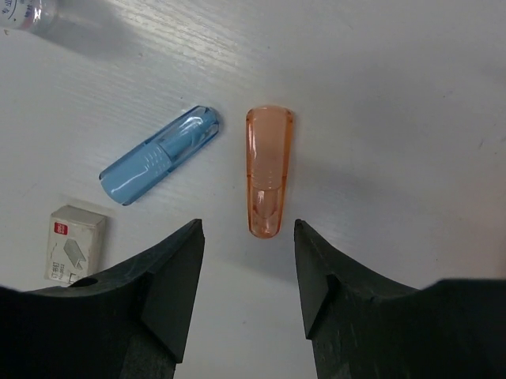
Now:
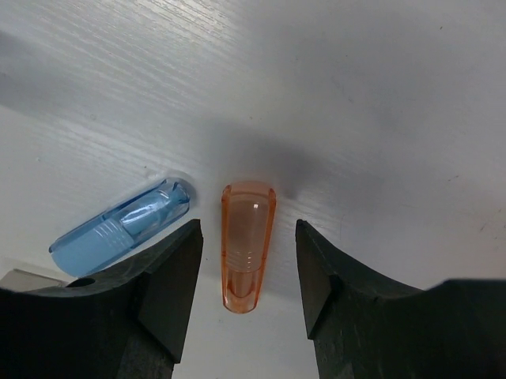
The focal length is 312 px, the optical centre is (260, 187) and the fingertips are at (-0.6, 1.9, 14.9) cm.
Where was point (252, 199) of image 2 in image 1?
[272, 120]
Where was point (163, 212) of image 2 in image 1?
[197, 135]
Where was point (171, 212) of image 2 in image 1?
[203, 134]
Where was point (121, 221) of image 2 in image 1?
[162, 144]
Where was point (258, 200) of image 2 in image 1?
[276, 121]
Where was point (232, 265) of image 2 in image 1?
[257, 184]
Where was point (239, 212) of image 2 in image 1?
[261, 132]
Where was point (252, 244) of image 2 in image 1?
[273, 163]
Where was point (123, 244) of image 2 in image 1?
[163, 167]
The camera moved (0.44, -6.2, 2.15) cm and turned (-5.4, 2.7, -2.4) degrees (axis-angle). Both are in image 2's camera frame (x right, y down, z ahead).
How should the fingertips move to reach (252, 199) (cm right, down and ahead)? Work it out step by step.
Match in image 1: (272, 120)
Lens distortion: small
Without the rotation = (272, 120) rotated by (5.4, -2.7, 2.4) degrees = (261, 89)
Shift in y = 89 - 199 = -110 px
Pixels from centre = 89 - 187 = -98 px
Depth = (focal length · move down - pixels from centre · move ahead) / shift = (312 · (-6.2) - (-98) · 2.15) / (-110) = (-1934.4 - (-210.7)) / (-110) = -1723.7 / (-110) = 15.7 cm
Right of the camera = (x - centre x) · depth / focal length = (252 - 260) · 15.7 / 312 = -0.4 cm
Down from the camera = (y - centre y) · depth / focal length = (199 - 187) · 15.7 / 312 = 0.6 cm
From the fingertips = (right, down, depth) - fingertips = (-0.4, 0.6, 15.7) - (-0.6, 1.9, 14.9) = (0.2, -1.3, 0.8) cm
Would the fingertips close on that exact spot? maybe
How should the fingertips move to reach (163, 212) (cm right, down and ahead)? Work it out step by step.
Match in image 1: (197, 135)
Lens distortion: small
Without the rotation = (197, 135) rotated by (5.4, -2.7, 2.4) degrees = (183, 100)
Shift in y = 100 - 212 = -112 px
Pixels from centre = 100 - 187 = -87 px
Depth = (focal length · move down - pixels from centre · move ahead) / shift = (312 · (-6.2) - (-87) · 2.15) / (-112) = (-1934.4 - (-187.05)) / (-112) = -1747.35 / (-112) = 15.6 cm
Right of the camera = (x - centre x) · depth / focal length = (163 - 260) · 15.6 / 312 = -4.9 cm
Down from the camera = (y - centre y) · depth / focal length = (212 - 187) · 15.6 / 312 = 1.2 cm
From the fingertips = (right, down, depth) - fingertips = (-4.9, 1.2, 15.6) - (-0.6, 1.9, 14.9) = (-4.3, -0.7, 0.7) cm
Would the fingertips close on that exact spot? maybe
